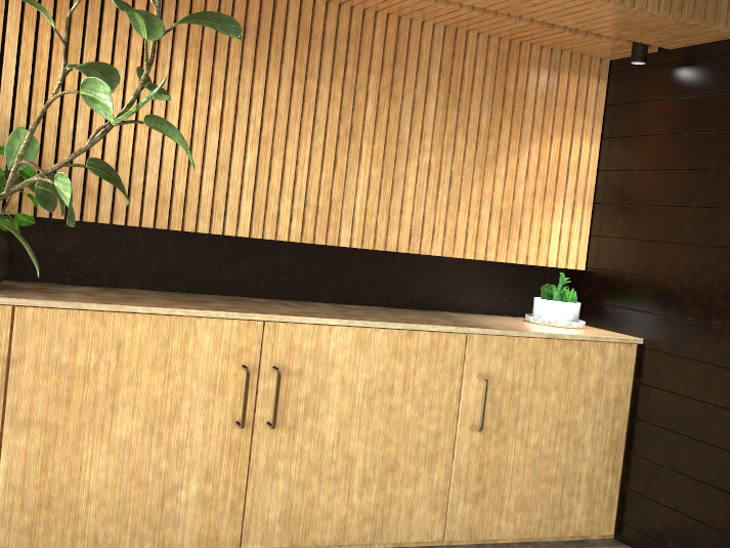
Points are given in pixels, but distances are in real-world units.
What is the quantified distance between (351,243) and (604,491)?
86.1 inches

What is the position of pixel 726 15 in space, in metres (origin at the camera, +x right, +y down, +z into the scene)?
(1.99, -1.42, 5.08)

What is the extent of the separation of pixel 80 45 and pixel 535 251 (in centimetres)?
315

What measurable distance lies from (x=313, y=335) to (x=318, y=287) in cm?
90

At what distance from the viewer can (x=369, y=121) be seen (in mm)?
5474

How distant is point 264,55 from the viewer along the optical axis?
5.16 meters

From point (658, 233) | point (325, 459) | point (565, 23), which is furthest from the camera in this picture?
point (658, 233)

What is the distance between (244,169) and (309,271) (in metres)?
0.81

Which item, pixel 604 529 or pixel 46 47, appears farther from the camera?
pixel 604 529

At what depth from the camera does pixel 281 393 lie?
4.75 metres

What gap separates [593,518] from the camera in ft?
18.7

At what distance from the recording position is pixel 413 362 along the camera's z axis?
5.07m

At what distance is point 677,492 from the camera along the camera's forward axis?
5.39 meters

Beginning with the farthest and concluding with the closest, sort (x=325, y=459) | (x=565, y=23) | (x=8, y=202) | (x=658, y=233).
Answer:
(x=658, y=233) > (x=565, y=23) > (x=325, y=459) > (x=8, y=202)

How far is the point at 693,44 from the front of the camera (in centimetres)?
548

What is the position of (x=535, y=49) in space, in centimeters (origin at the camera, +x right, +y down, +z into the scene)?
(111, -146, 592)

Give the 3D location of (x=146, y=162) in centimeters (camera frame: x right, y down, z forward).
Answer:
(-121, -62, 498)

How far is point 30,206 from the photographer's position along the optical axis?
470 cm

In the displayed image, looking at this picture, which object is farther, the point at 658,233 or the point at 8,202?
the point at 658,233

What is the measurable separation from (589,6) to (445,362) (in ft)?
6.79

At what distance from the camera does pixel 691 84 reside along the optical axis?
5506 millimetres

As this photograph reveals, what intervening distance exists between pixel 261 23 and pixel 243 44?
161mm

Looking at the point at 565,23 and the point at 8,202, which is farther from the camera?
the point at 565,23
